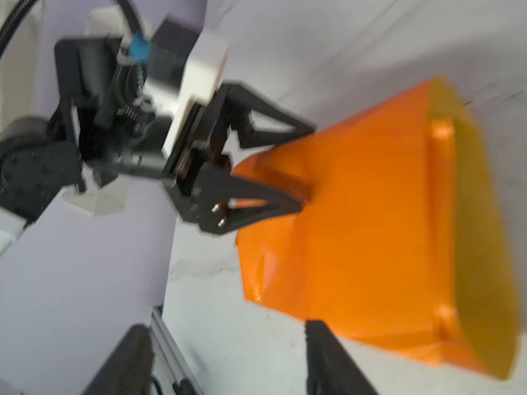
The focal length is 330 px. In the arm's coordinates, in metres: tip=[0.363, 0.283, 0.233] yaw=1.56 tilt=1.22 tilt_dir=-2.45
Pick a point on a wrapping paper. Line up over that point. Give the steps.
Wrapping paper: at (368, 235)
Where the gripper would land: (471, 317)
Offset right in the picture: about -0.043 m
Offset up in the picture: about 0.041 m
Picture right, in the arm's axes = (cos(yaw), sin(yaw)) = (cos(1.56), sin(1.56)) = (0.011, 1.000)
Picture up, in the arm's axes = (-sin(yaw), cos(yaw)) = (-1.000, 0.011)
Move = offset right * picture right + offset up * picture up = -0.043 * (0.011, 1.000) + 0.041 * (-1.000, 0.011) = (-0.041, -0.043) m
Goal = tip + move = (0.363, 0.283) + (-0.041, -0.043) = (0.322, 0.240) m
Length of the move = sqrt((-0.041)^2 + (-0.043)^2) = 0.059 m
Lined up to begin with (within 0.02 m)? 0.059 >= 0.02, so no
